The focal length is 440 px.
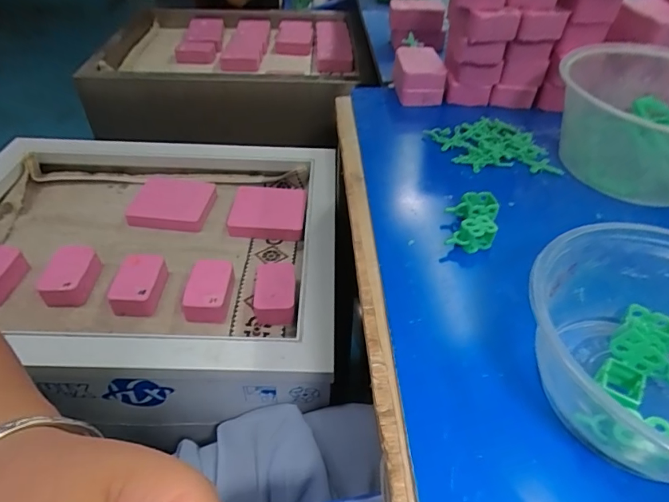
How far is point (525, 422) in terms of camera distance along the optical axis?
0.222 metres

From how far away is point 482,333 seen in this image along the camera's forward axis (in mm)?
263

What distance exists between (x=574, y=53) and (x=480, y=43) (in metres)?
0.084

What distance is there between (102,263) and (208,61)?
0.475 metres

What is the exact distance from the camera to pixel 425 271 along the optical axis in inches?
11.66

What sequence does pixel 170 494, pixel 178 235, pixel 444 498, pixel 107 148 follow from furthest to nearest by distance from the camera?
pixel 107 148 > pixel 178 235 > pixel 444 498 > pixel 170 494

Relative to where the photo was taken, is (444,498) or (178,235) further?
(178,235)

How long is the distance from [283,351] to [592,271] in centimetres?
27.9

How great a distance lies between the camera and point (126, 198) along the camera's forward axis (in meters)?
0.646

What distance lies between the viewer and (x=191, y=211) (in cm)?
60.6

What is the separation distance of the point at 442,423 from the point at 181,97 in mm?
729

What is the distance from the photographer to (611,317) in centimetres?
26.2

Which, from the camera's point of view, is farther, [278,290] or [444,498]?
[278,290]

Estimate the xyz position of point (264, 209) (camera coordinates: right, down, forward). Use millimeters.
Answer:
(-105, -62, 663)

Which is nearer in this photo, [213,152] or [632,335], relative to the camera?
[632,335]

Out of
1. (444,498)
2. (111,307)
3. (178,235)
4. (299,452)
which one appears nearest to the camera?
(444,498)

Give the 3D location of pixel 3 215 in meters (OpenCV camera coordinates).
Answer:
(-0.448, -0.048, 0.599)

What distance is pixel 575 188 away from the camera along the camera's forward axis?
37.2cm

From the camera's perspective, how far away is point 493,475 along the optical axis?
0.203 metres

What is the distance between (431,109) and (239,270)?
29.9 cm

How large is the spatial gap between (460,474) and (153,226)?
0.525m

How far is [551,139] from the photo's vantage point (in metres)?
0.430

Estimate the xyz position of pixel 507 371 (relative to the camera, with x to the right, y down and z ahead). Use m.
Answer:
(0.096, 0.067, 0.245)
